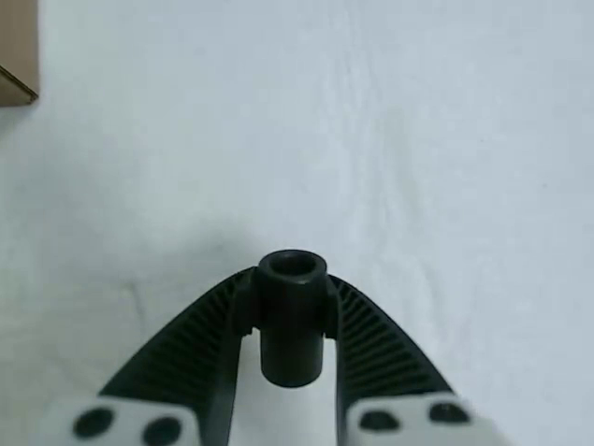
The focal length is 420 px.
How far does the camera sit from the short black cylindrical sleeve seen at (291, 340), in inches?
4.9 in
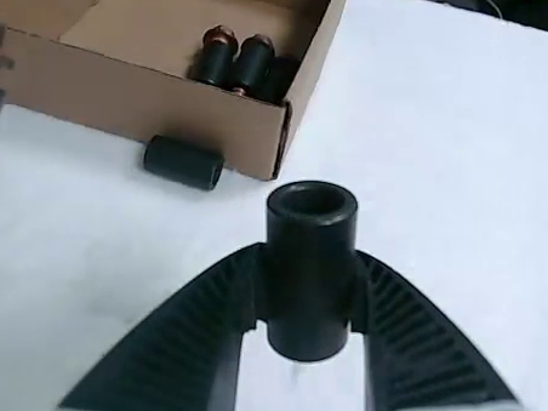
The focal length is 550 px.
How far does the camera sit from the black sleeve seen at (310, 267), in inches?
4.7 in
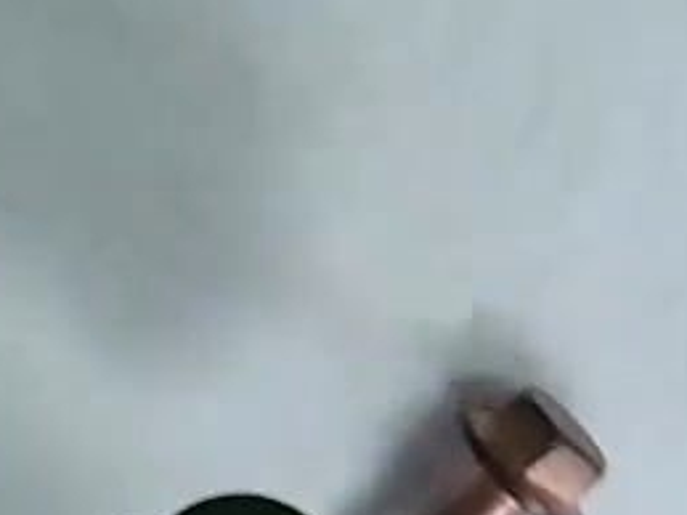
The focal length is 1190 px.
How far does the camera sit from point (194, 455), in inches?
6.1 in
